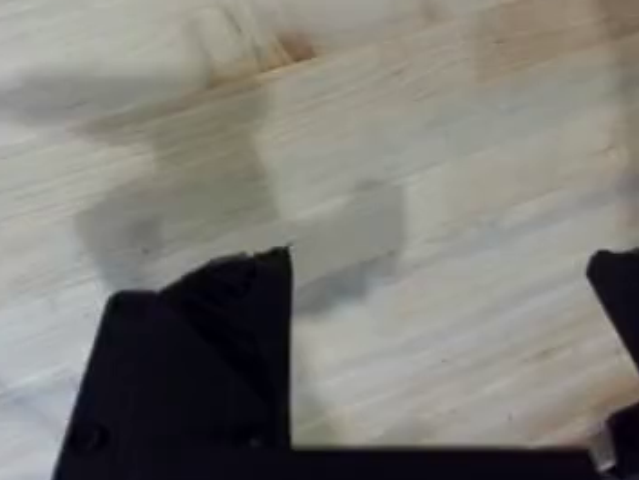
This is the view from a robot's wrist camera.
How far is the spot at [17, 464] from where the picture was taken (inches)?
15.8
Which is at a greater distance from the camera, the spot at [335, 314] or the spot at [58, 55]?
spot at [335, 314]
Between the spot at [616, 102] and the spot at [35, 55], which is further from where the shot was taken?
spot at [616, 102]
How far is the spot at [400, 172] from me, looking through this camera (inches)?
17.5
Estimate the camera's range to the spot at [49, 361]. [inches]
15.6
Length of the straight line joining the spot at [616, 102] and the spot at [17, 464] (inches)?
18.6
